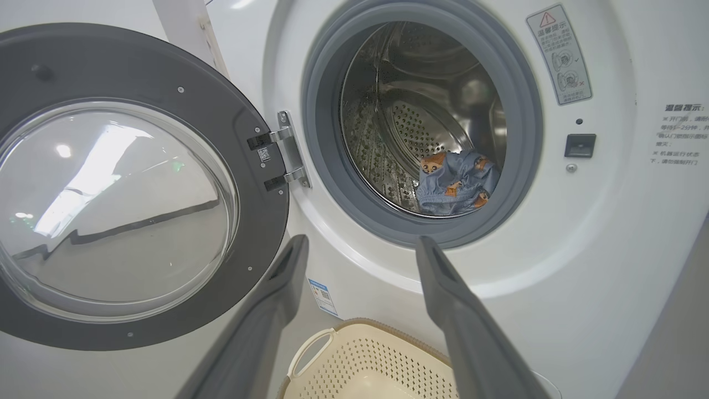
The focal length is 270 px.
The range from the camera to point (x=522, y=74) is 0.23 meters.
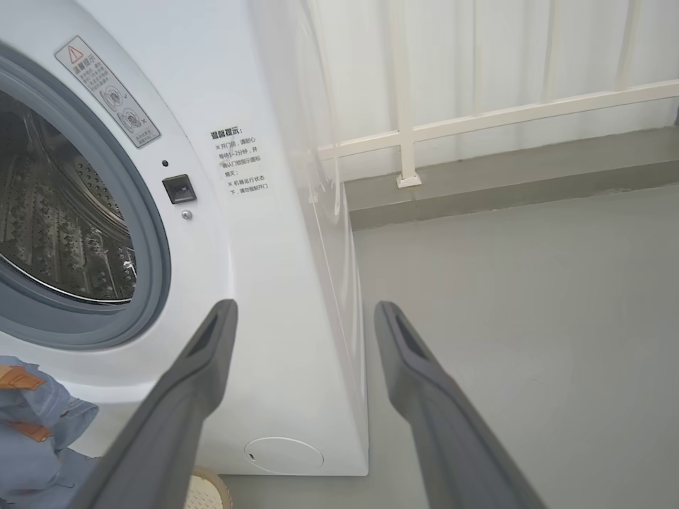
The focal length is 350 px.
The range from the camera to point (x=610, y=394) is 0.52 meters.
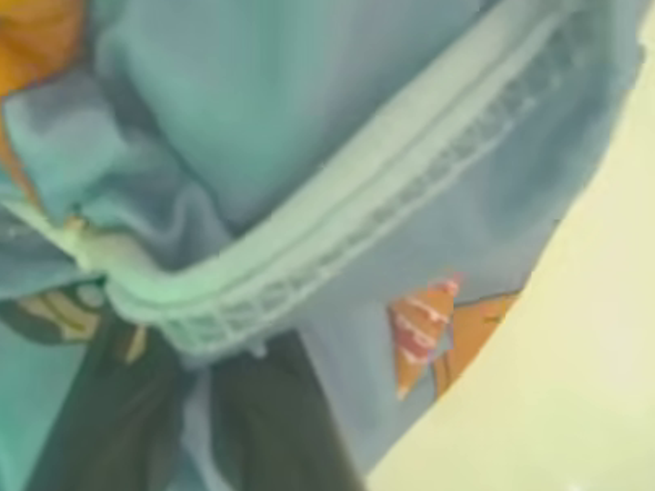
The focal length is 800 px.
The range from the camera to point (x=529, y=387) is 0.25 meters.
